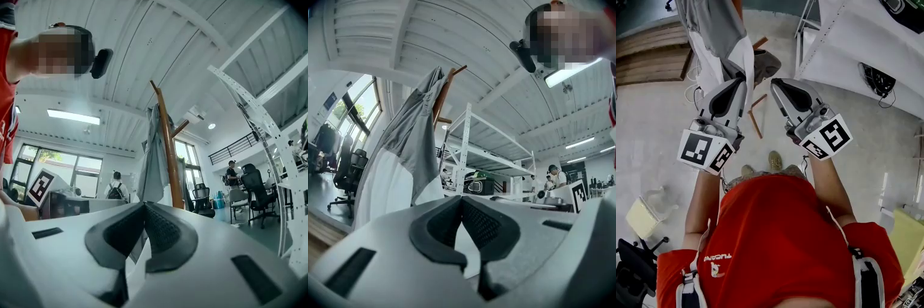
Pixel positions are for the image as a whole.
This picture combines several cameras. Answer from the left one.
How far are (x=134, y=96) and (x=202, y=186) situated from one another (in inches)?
115.36

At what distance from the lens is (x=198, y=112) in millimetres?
4319

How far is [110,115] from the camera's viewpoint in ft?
6.293

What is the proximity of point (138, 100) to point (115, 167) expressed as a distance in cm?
226.5

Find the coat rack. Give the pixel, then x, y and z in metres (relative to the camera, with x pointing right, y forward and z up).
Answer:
[167, 149], at (0.048, 0.328, 0.017)

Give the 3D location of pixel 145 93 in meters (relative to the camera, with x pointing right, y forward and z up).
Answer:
(-0.150, 1.575, 1.162)

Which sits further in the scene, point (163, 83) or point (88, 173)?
point (88, 173)

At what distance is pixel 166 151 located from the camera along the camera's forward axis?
1.069ft

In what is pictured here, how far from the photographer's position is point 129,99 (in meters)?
1.650

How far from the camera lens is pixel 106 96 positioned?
1.499 m

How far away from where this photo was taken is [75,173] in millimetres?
2415

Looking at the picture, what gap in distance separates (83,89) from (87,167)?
95.27 inches

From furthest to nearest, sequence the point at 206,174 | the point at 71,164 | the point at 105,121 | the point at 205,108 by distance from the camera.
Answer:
the point at 206,174
the point at 205,108
the point at 71,164
the point at 105,121

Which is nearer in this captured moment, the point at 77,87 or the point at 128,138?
the point at 77,87

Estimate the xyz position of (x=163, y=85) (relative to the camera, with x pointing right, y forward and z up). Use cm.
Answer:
(18.7, 148.2, 125.4)

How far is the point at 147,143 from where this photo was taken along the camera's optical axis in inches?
12.81

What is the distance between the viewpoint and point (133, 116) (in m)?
1.859

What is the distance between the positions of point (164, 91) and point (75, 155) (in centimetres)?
335.2
